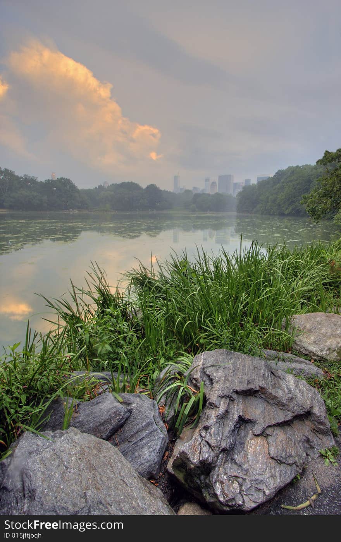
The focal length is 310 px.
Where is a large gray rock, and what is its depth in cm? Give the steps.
Position in the image: (248, 431)
Edges: (209, 504), (282, 372)
Apparent size = sqrt((282 - 209)^2 + (504 - 372)^2) = 151 px
Physical size: about 76.7 cm
Distance = focal length * physical size / apparent size = 310 * 76.7 / 151 = 157.5 cm
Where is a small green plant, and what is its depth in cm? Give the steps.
Position in the image: (181, 393)
Edges: (177, 357), (191, 427)
Apparent size = sqrt((191 - 177)^2 + (427 - 357)^2) = 71 px
Physical size: about 41.1 cm
Distance = focal length * physical size / apparent size = 310 * 41.1 / 71 = 179.5 cm
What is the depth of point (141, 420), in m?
1.669
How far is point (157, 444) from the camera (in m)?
1.583
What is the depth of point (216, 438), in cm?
148.7
